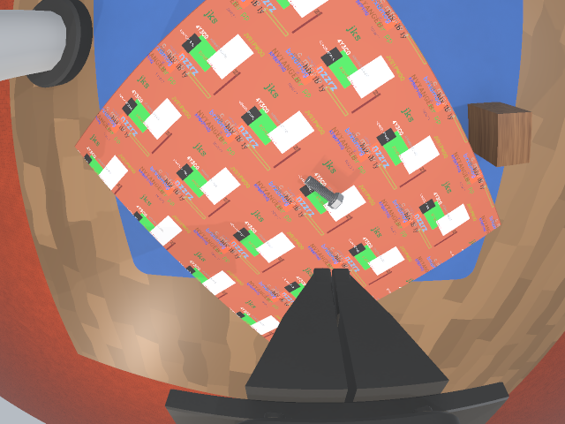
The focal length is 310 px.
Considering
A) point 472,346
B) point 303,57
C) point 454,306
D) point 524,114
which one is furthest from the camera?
point 472,346

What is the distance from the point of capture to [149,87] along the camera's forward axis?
0.161 meters

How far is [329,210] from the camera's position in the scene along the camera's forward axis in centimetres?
18.9

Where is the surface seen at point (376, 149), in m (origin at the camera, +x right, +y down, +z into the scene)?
(0.054, -0.036, 0.170)

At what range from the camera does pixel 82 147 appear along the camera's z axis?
180 millimetres

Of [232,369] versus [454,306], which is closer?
[454,306]

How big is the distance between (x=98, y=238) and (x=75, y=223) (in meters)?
0.036

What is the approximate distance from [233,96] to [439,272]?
27.7 cm

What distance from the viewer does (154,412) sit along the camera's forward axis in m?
1.898

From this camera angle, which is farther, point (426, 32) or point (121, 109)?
point (426, 32)

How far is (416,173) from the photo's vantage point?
0.571 feet

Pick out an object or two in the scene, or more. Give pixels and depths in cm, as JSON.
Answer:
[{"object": "block", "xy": [500, 132], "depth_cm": 18.5}, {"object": "box", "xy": [279, 124], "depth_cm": 16.7}, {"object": "bolt", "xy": [325, 193], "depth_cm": 17.6}]

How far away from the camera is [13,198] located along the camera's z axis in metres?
1.108

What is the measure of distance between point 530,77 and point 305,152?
0.775 ft

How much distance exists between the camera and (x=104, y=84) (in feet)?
0.777

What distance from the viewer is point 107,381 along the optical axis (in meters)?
1.748

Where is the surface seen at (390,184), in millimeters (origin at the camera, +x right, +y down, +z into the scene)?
(65, -17, 178)

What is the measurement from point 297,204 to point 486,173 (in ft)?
0.650
